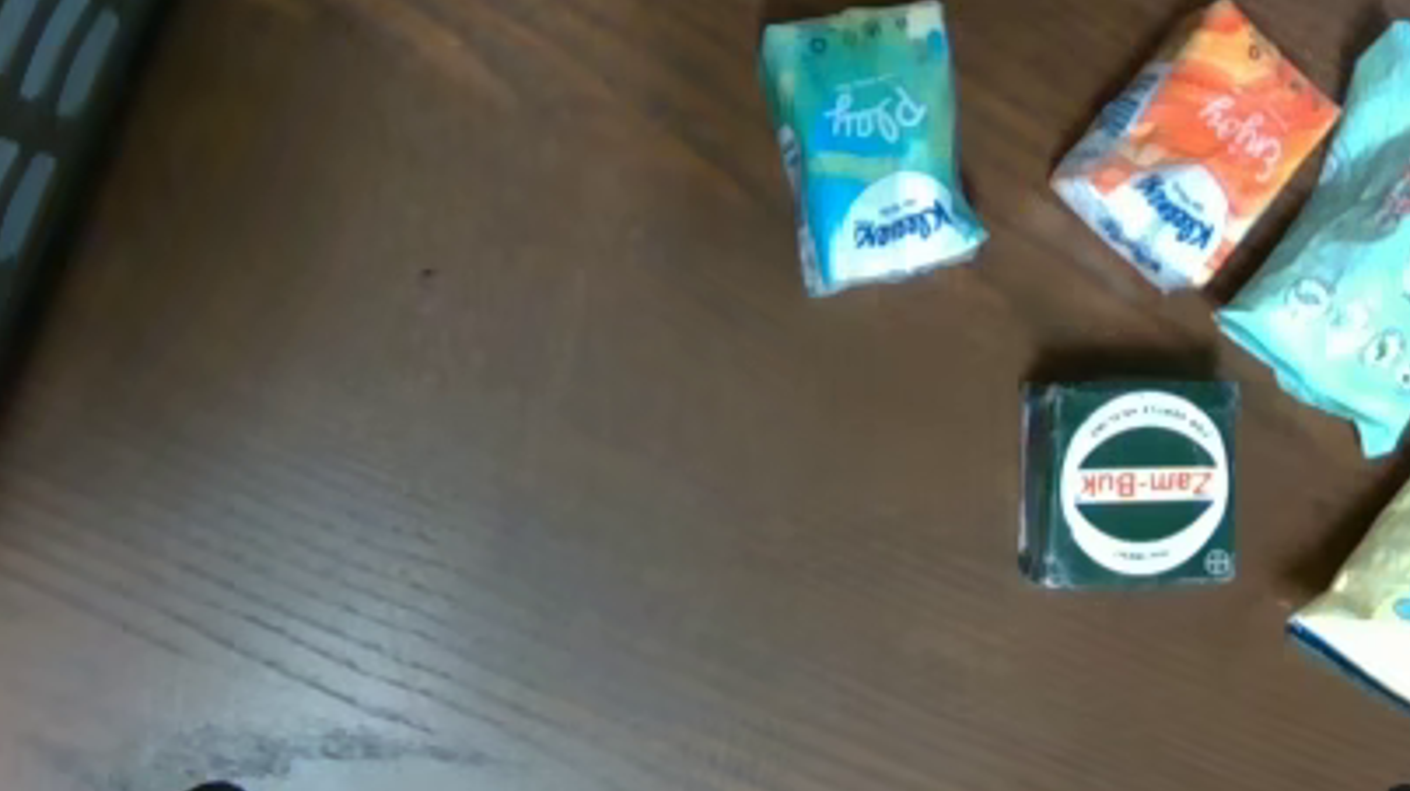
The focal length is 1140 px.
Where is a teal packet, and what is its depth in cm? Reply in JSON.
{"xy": [1348, 309], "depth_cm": 34.1}
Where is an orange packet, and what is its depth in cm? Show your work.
Location: (1219, 120)
Edge pixels: (1109, 244), (1282, 61)
Size in pixels = √((1282 − 1109)² + (244 − 61)²) = 252 px
Physical size ≈ 7.3 cm
Depth = focal length × physical size / size in pixels = 1140 × 7.3 / 252 = 33.0 cm
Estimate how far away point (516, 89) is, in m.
0.325
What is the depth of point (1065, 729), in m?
0.371
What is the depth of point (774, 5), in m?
0.338
